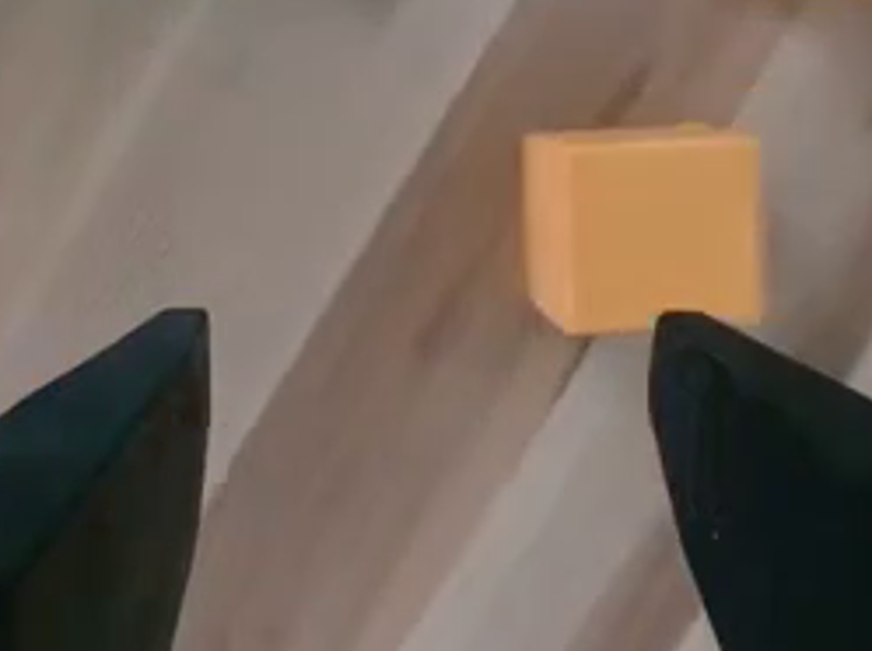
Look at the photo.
the orange cube at pixel (x=639, y=194) distance from viewpoint: 17.0 cm
the orange cube at pixel (x=639, y=194) grip opening: 3.7 cm
